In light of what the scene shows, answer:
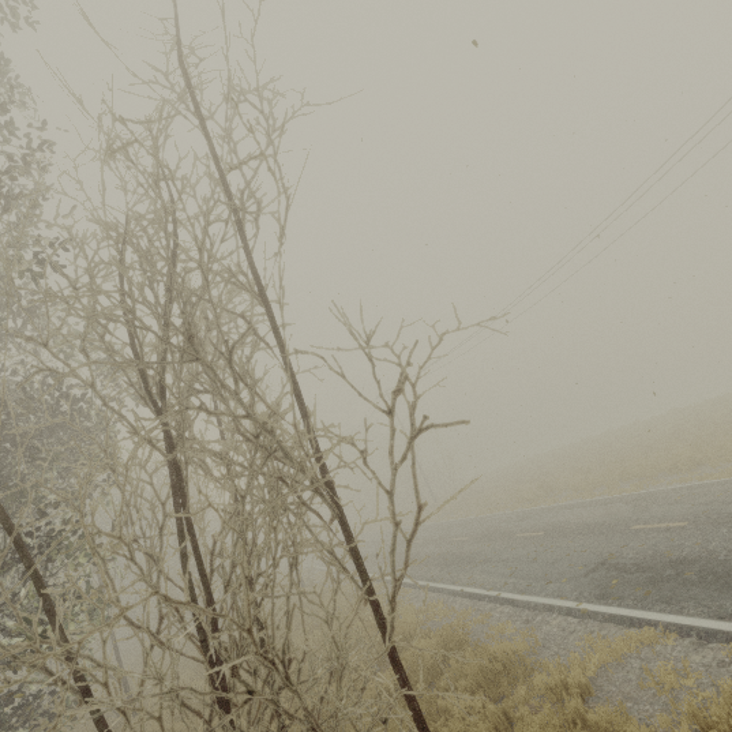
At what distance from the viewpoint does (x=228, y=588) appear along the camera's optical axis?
411 cm

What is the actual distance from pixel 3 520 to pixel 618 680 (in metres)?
7.94

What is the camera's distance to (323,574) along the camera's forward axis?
28.0 m

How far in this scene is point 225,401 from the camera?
16.5 ft

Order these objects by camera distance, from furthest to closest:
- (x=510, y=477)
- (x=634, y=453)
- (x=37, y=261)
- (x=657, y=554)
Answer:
1. (x=510, y=477)
2. (x=634, y=453)
3. (x=657, y=554)
4. (x=37, y=261)

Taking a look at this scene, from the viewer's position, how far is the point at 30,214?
5306 millimetres

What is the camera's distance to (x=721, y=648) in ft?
18.9

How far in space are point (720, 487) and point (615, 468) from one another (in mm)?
8040

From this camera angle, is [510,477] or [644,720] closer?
[644,720]

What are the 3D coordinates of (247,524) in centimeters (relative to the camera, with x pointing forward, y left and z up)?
(311, 87, -116)

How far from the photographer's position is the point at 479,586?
1201 centimetres

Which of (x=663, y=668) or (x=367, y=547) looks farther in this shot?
(x=367, y=547)

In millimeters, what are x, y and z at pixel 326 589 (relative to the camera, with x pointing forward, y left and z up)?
(21903, 2052, -11567)

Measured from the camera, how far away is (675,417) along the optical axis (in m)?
28.1

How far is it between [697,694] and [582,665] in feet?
5.59

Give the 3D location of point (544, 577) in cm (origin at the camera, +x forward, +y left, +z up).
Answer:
(1051, -436, -520)

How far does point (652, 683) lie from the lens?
559 centimetres

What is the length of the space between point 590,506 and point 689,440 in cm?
880

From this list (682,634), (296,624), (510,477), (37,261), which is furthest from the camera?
(510,477)

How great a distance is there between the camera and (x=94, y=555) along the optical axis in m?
2.28

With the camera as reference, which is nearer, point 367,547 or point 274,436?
point 274,436

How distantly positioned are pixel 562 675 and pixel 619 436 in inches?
1150
